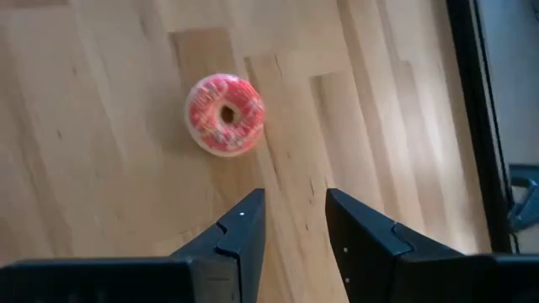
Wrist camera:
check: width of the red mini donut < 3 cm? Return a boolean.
false
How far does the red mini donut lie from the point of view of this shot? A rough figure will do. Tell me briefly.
From where the picture was taken, the red mini donut is about 16 cm away.
